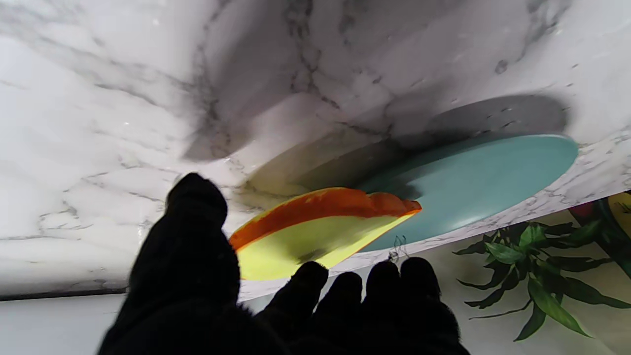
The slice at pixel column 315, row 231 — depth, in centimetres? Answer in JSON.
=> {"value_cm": 11.8}
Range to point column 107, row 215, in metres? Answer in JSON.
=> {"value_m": 0.145}
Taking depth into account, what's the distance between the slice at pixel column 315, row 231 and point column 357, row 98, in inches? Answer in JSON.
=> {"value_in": 2.3}
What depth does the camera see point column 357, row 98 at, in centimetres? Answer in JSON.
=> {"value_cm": 10.7}
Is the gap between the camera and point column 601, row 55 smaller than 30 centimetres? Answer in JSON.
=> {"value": true}
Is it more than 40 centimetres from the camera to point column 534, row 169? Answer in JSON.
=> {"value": false}
